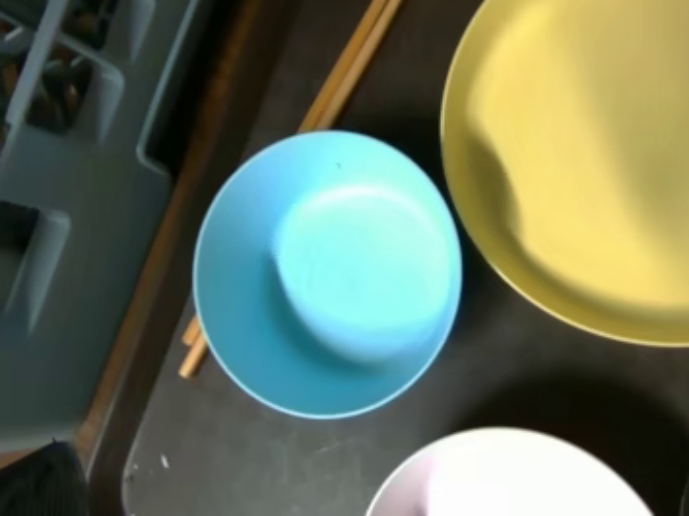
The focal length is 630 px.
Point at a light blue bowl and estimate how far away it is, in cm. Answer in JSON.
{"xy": [328, 245], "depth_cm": 30.9}
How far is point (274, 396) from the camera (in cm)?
26.8
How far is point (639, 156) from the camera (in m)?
0.27
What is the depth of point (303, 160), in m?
0.28
